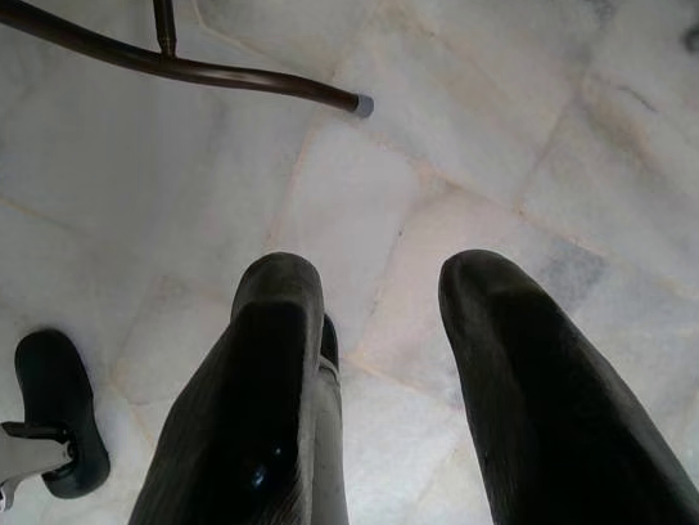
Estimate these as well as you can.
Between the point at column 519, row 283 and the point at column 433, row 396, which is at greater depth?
The point at column 433, row 396.
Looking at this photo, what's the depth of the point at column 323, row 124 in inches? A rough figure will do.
25 inches.
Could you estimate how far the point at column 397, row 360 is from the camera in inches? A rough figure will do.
25 inches.
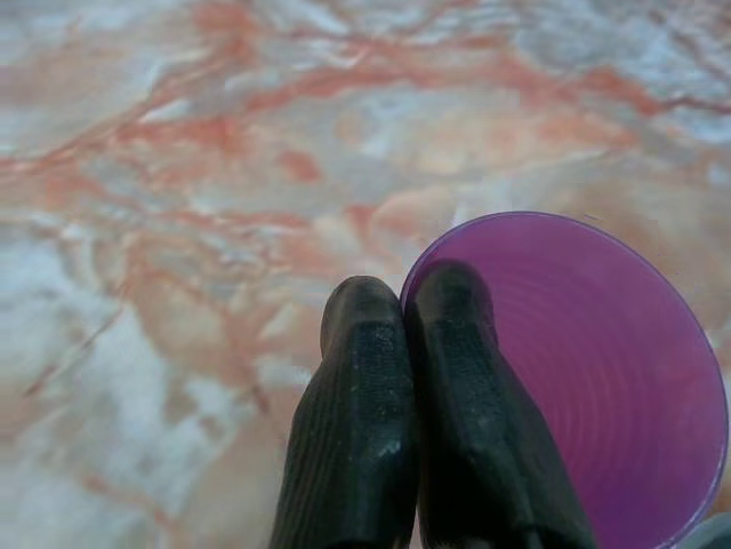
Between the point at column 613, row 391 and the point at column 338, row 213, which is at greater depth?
The point at column 338, row 213.
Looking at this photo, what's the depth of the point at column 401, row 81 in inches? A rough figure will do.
12 inches.
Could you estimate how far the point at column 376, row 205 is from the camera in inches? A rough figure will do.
10 inches.
